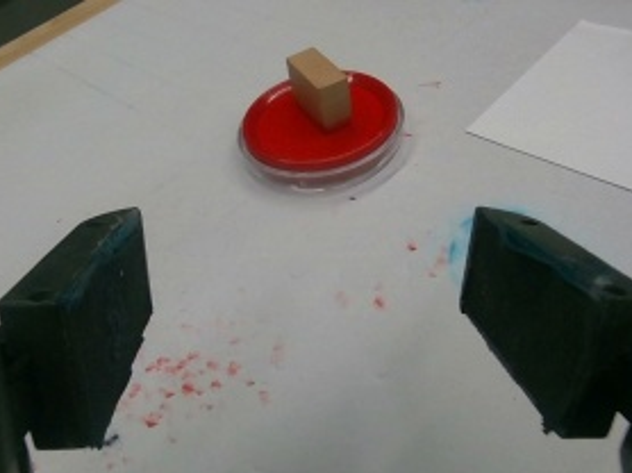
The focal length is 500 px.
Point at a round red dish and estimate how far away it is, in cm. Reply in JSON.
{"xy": [287, 142], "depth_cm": 23.2}
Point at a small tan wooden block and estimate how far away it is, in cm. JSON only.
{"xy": [319, 83], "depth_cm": 21.4}
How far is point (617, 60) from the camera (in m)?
0.24
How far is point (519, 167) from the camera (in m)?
0.21
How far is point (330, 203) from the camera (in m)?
0.22
